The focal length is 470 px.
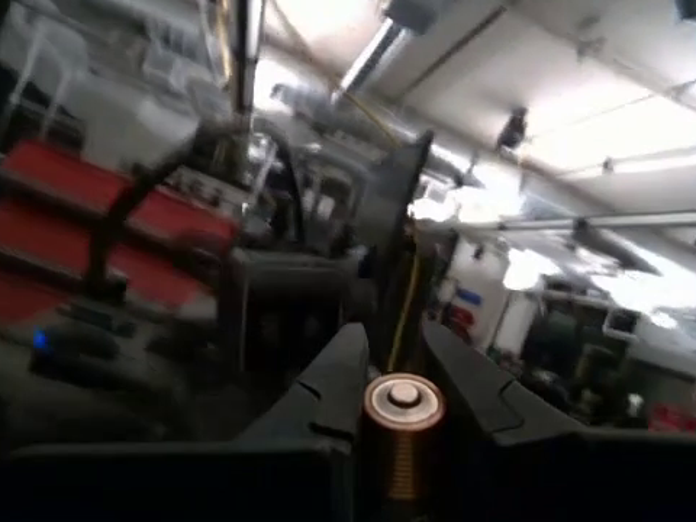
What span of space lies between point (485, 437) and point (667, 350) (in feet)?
18.48

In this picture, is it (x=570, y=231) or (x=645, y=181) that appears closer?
(x=645, y=181)

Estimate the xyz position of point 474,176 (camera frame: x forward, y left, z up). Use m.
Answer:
(4.549, -1.217, 0.813)

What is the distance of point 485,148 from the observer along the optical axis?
447.9 centimetres

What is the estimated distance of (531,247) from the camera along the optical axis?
499.3cm

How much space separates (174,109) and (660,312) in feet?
16.69

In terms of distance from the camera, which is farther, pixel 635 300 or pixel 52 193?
pixel 635 300

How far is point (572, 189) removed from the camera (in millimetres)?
4543

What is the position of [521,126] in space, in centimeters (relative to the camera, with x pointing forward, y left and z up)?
(394.7, -144.4, 111.8)

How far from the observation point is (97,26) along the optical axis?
3.99 meters

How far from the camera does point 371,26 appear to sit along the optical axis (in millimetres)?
3276

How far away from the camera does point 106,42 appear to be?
158.58 inches

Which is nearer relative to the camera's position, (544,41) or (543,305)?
(544,41)

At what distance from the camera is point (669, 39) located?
105.37 inches

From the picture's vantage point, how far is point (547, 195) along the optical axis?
4647 mm

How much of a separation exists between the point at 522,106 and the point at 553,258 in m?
1.88

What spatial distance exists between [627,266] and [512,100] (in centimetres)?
237.6

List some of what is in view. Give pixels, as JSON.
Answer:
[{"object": "small copper-coloured battery", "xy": [396, 421]}]
